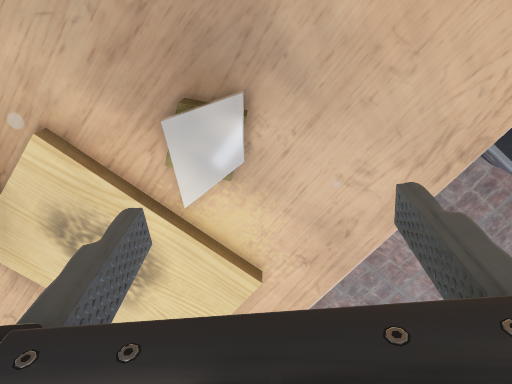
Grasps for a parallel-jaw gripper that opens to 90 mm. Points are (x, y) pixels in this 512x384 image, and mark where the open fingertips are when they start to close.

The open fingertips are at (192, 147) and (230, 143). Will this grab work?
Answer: No

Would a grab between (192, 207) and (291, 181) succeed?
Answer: No

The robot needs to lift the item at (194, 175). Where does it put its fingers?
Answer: [[164, 153], [260, 137]]

